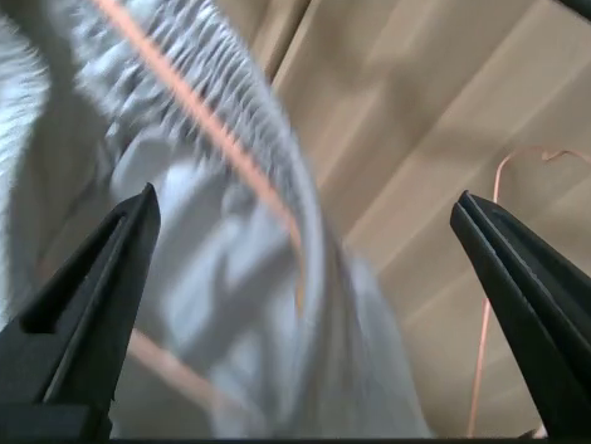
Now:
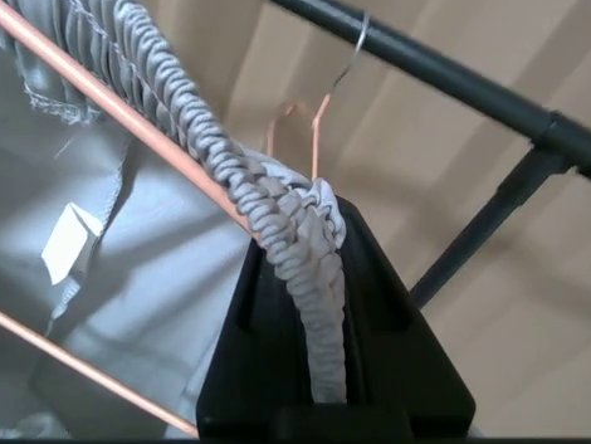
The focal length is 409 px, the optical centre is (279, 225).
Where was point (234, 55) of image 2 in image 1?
[463, 79]
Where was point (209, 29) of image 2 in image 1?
[446, 48]
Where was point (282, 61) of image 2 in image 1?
[518, 93]
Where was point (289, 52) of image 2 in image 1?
[531, 86]
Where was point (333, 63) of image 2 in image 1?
[581, 107]
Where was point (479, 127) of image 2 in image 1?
out of view
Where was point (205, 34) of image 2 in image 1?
[440, 52]
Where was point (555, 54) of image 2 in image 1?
out of view
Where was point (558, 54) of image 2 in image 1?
out of view
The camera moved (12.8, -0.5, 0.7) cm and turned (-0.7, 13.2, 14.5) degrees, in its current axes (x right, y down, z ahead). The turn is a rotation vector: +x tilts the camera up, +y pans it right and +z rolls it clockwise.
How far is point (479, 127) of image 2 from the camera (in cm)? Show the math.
Match in image 1: out of view, so can't triangulate
Estimated depth ≈ 54.5 cm
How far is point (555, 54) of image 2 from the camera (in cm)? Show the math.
Match in image 1: out of view, so can't triangulate
Estimated depth ≈ 42.6 cm
